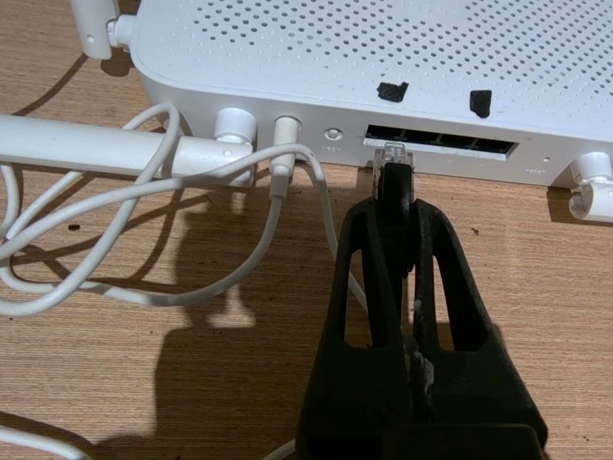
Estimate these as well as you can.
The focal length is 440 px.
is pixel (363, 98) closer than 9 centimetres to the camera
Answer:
no
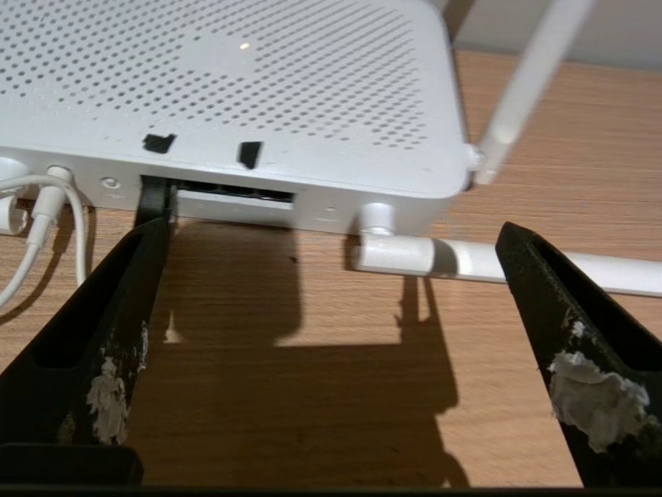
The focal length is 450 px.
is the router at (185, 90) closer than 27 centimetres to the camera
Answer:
yes
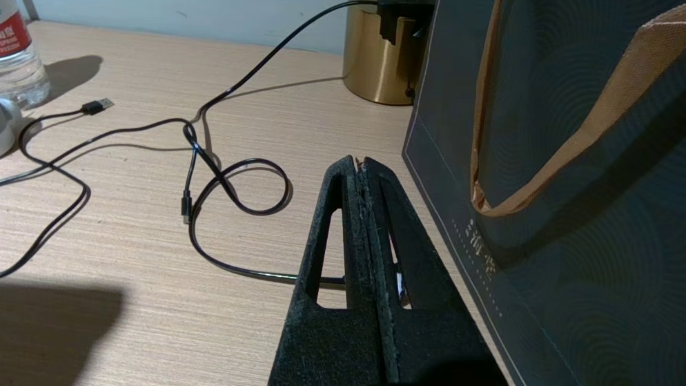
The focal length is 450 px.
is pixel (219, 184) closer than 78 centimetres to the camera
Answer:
yes
